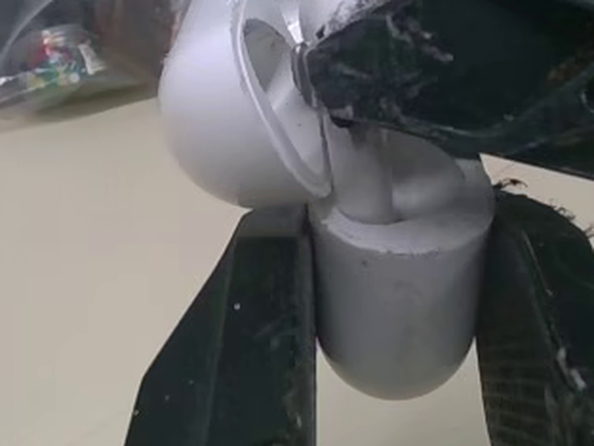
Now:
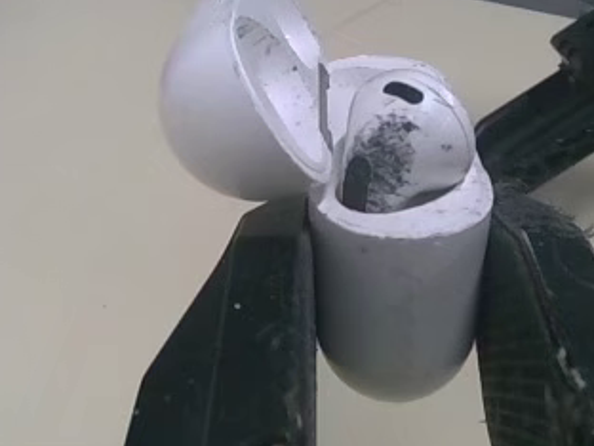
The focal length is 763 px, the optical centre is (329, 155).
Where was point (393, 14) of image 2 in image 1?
hidden
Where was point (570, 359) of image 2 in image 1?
on the gripper
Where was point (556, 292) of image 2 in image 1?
on the gripper
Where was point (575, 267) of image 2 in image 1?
on the gripper
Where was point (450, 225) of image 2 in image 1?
moved
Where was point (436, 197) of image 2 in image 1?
moved
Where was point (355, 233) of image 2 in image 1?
moved
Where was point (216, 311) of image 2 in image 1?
on the gripper
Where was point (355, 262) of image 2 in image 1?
on the gripper
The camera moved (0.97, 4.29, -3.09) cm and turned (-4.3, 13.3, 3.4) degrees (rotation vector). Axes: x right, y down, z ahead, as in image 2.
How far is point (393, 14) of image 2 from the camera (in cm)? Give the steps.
Same point in image 1: hidden, so can't triangulate
Depth by eye ≈ 61.6 cm
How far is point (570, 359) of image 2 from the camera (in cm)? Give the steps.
Same point in image 1: it moves with the camera, so can't triangulate
Depth by eye ≈ 6.3 cm
